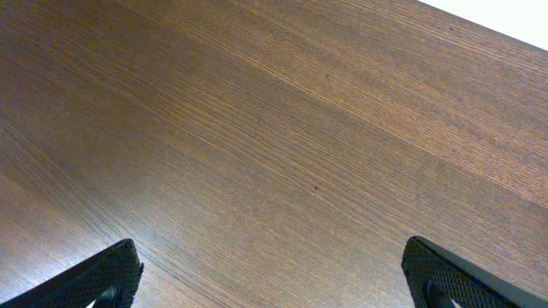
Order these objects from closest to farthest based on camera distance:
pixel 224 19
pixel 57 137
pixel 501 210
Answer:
pixel 501 210, pixel 224 19, pixel 57 137

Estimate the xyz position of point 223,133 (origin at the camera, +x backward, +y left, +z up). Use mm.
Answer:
(-335, 61, 26)

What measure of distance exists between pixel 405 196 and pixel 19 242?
49.0cm

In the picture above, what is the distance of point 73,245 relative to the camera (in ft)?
1.160

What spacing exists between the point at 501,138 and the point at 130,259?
355 mm

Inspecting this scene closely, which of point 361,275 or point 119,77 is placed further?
point 119,77

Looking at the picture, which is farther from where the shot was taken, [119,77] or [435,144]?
[119,77]

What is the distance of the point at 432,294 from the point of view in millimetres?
82

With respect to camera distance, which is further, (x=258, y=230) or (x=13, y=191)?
(x=13, y=191)

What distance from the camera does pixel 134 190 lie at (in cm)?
34.7

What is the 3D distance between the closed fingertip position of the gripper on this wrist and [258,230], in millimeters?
234

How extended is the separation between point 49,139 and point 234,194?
0.870 feet

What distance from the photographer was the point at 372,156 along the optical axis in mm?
309

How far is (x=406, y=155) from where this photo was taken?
0.998 ft

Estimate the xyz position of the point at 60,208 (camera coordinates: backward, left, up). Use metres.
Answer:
(-0.359, 0.280, -0.070)

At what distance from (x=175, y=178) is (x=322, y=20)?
25.8 centimetres

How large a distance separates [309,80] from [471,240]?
246mm

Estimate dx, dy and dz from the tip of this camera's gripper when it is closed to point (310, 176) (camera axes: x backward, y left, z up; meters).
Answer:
(-0.222, -0.041, 0.009)

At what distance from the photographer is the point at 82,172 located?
0.358m

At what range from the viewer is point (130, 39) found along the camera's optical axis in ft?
1.181

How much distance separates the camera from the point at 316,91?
0.322 m

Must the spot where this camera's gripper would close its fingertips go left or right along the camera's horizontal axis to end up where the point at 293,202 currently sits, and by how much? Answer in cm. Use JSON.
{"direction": "right", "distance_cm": 2.2}

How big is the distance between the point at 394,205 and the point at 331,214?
0.224 ft

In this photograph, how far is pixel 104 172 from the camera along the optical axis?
1.160ft

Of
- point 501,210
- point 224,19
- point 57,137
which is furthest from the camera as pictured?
point 57,137

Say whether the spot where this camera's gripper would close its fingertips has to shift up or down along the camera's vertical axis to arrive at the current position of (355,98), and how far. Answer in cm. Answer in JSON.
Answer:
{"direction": "up", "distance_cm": 9.7}

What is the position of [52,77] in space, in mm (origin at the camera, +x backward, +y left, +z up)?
(-373, 301, 105)
